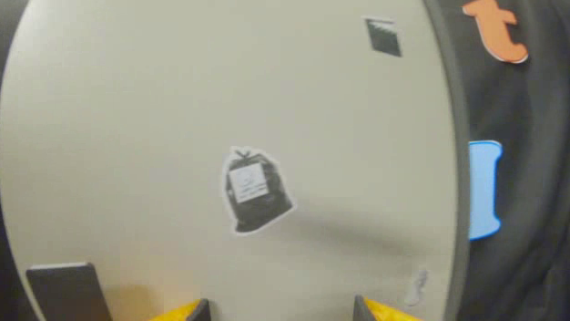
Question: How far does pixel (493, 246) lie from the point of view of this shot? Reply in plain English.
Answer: The depth is 665 mm.

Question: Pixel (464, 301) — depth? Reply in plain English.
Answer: Roughly 699 mm.

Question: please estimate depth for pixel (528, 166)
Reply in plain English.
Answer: Close to 632 mm.

